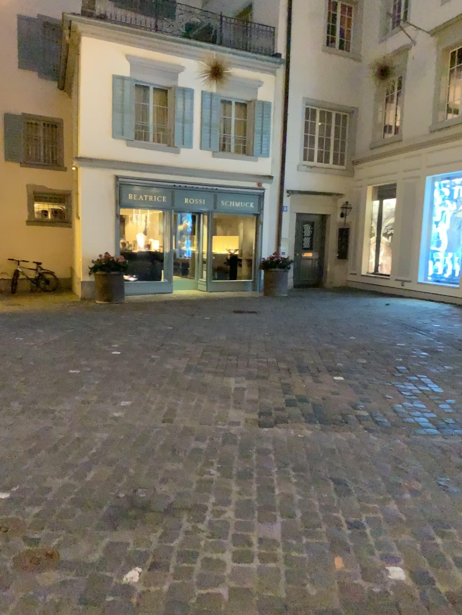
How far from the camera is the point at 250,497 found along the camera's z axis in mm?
2572

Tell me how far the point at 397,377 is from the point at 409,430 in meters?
1.37

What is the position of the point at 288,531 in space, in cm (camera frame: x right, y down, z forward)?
(26, 102, 226)

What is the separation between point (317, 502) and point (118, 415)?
1.76 metres

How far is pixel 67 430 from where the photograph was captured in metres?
3.44

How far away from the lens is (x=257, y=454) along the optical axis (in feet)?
10.2

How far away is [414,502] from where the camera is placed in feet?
8.39

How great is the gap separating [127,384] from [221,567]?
2.72 m

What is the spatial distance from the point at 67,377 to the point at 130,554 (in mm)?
2883

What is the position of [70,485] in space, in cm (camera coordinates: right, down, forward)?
(-83, 96, 265)

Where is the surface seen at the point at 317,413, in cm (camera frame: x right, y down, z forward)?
(67, 86, 390)

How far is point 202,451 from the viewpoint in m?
3.14

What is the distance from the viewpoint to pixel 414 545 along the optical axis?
2.18m

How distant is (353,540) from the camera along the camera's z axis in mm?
2201

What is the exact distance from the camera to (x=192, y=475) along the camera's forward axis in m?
2.81

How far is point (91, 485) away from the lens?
2.66 metres
